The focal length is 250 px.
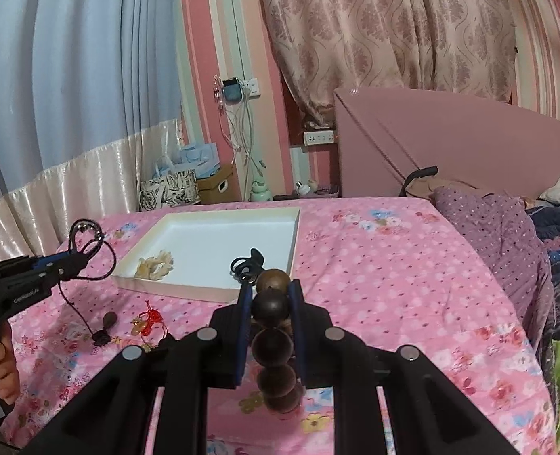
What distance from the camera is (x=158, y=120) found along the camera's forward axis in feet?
3.37

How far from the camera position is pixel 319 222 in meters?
0.50

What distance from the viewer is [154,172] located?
3.362 feet

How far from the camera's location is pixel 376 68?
0.91 metres

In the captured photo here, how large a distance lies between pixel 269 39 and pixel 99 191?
975mm

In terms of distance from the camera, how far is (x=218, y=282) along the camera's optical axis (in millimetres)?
390

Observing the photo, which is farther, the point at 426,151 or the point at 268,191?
the point at 268,191

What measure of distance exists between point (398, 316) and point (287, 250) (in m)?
0.23

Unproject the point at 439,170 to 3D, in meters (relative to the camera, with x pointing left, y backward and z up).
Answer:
(-0.757, -0.982, 0.261)

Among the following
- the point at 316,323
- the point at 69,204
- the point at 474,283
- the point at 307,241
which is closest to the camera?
the point at 316,323

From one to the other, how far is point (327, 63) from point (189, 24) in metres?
0.73

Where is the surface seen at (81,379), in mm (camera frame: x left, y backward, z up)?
(267, -209, -213)

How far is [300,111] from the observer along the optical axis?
42.34 inches

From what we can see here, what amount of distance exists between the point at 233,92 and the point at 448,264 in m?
1.11

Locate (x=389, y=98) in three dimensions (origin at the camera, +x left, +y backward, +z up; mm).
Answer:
(-496, -929, 572)

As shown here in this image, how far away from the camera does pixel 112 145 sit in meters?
0.68

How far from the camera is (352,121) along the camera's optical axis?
97.9 centimetres

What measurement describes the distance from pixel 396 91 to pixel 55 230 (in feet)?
4.70

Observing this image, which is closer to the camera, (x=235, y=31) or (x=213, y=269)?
(x=213, y=269)

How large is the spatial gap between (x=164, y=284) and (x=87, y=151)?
641mm

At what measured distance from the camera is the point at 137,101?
2.491 ft

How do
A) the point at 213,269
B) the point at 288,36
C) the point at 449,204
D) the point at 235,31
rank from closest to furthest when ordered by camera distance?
1. the point at 213,269
2. the point at 449,204
3. the point at 288,36
4. the point at 235,31
